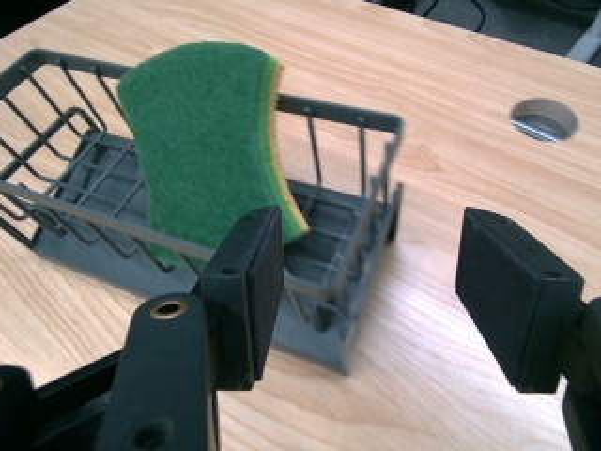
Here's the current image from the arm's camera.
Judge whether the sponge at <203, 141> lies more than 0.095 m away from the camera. Yes.
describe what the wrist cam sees A dark wire basket sits on a light wood-grain table with a green and yellow sponge propped inside it. Black gripper jaws come in from the bottom and right of the view, and there's a round hole in the tabletop toward the upper right.
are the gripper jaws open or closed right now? open, nothing between them
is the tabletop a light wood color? Yes, it has a light wood-grain finish.
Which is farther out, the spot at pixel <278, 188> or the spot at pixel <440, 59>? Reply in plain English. Comparing the spot at pixel <278, 188> with the spot at pixel <440, 59>, the object at greater depth is the spot at pixel <440, 59>.
